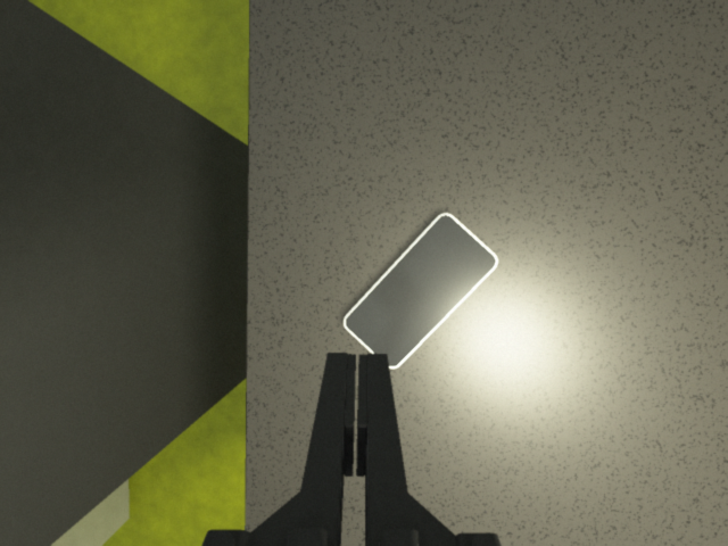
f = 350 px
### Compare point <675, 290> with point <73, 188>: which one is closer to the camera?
Point <675, 290>

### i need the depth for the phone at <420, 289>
About 34 cm

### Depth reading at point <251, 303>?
About 37 cm

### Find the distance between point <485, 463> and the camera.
About 36 cm

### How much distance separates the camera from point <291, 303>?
About 37 cm

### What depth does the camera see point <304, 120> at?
About 35 cm

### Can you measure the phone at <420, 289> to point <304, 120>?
About 21 cm

